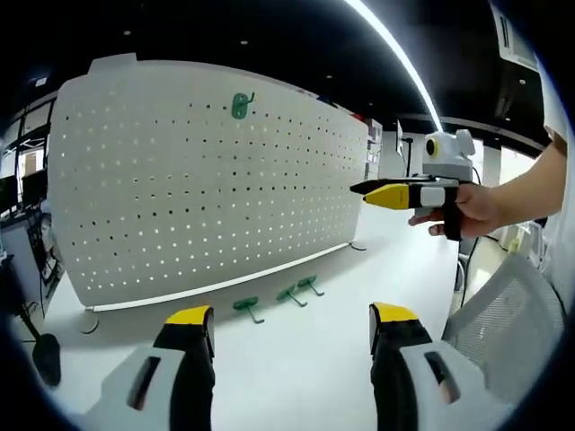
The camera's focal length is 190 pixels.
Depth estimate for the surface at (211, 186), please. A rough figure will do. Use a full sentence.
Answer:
In camera coordinates, the surface at (211, 186) has a depth of 11 inches.
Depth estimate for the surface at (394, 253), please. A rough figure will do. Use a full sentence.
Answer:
In camera coordinates, the surface at (394, 253) has a depth of 20 inches.
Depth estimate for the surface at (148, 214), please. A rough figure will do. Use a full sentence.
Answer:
In camera coordinates, the surface at (148, 214) has a depth of 8 inches.
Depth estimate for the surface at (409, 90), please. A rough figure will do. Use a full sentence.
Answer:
In camera coordinates, the surface at (409, 90) has a depth of 101 inches.
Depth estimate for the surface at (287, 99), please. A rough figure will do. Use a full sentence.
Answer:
In camera coordinates, the surface at (287, 99) has a depth of 12 inches.
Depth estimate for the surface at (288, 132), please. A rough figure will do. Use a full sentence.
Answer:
In camera coordinates, the surface at (288, 132) has a depth of 13 inches.
